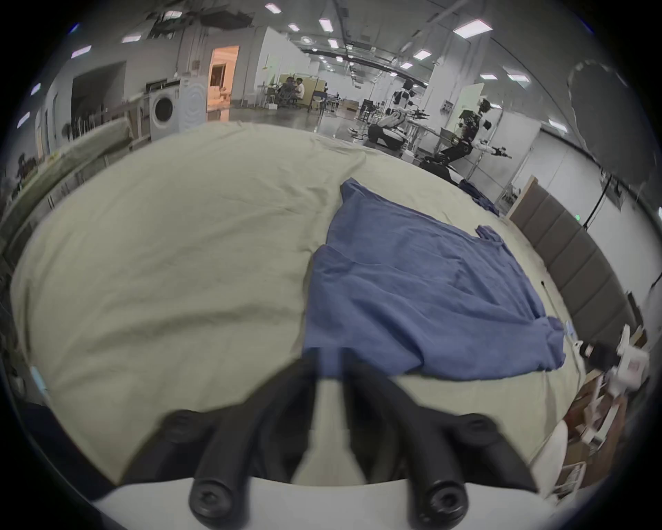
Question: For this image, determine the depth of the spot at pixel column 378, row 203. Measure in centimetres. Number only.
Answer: 38.6

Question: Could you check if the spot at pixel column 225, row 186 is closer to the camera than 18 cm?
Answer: No.

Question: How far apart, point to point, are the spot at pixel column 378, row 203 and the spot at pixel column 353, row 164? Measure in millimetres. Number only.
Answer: 247

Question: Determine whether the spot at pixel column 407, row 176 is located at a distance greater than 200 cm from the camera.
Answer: No.

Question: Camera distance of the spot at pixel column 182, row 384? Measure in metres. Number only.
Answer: 0.107

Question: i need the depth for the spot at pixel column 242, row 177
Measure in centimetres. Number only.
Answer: 33.5

